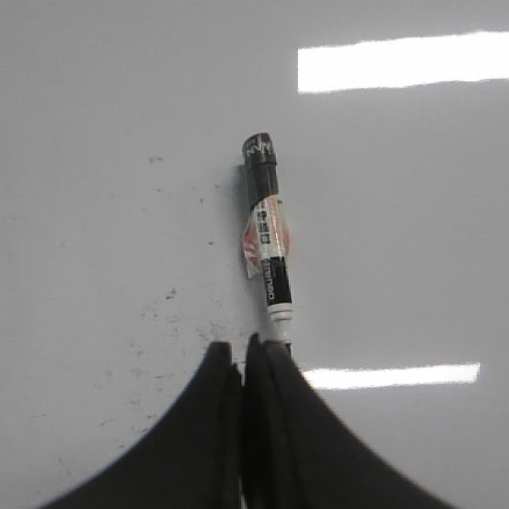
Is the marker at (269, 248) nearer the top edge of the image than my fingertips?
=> yes
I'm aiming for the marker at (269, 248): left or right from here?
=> right
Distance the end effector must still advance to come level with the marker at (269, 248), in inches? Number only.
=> 8.6
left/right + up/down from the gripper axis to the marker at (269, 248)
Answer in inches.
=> right: 0.6, then down: 1.7
